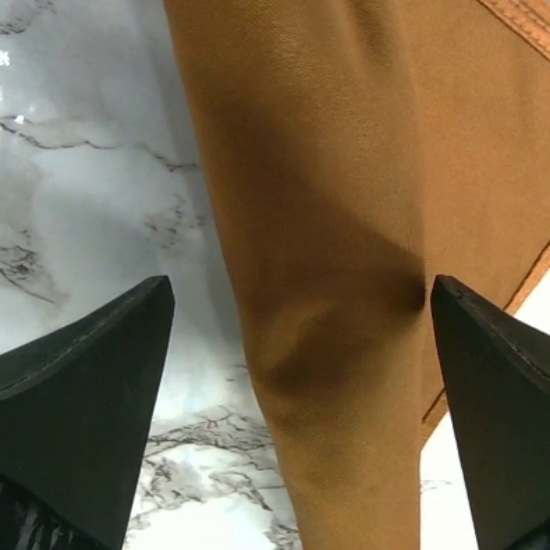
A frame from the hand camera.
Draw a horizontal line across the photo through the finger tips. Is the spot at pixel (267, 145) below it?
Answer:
No.
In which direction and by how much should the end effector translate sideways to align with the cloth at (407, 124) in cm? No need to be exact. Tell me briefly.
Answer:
About 3 centimeters right, I think.
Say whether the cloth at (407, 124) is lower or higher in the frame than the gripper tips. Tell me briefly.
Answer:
In the frame, the cloth at (407, 124) appears higher than the gripper tips.
